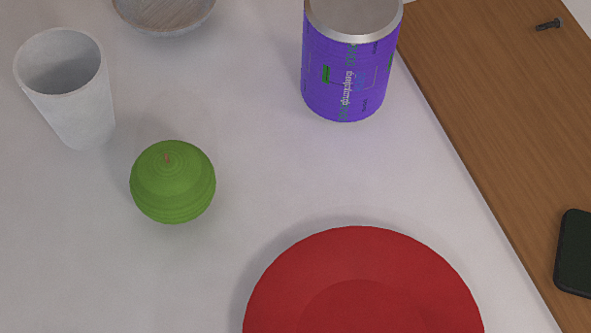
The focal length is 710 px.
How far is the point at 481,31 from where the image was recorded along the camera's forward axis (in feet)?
2.130

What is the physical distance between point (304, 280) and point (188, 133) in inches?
6.47

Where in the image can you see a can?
(348, 43)

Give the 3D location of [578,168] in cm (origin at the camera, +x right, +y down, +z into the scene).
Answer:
(23.2, 0.2, 57.7)

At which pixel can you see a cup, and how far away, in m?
(67,72), 0.570 m

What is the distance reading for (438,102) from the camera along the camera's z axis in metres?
0.608

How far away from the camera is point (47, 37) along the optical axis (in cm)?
53.9

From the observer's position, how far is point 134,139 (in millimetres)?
591

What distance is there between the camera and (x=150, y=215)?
1.708ft

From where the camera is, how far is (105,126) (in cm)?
57.0

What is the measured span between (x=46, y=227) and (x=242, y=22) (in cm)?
25.3

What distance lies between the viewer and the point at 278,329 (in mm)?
501

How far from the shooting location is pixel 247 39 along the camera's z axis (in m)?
0.648

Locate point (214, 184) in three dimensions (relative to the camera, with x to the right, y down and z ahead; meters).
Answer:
(-0.061, 0.014, 0.535)
